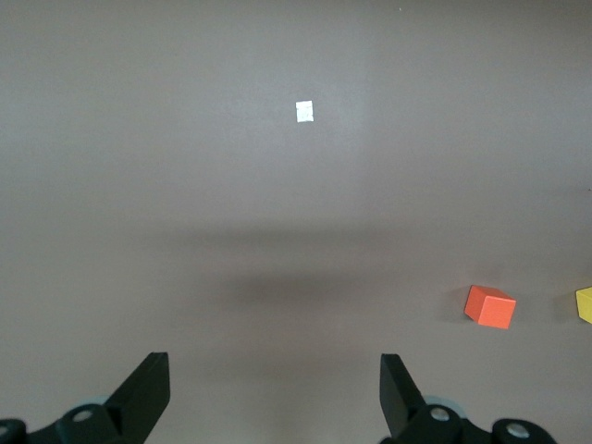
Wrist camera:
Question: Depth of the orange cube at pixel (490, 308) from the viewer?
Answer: Approximately 548 mm.

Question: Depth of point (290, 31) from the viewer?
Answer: Approximately 517 mm.

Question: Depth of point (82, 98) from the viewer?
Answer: Approximately 528 mm.

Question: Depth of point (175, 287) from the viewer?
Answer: Approximately 584 mm.

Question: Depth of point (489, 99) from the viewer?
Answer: Approximately 541 mm.

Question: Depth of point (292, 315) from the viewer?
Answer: Approximately 597 mm.

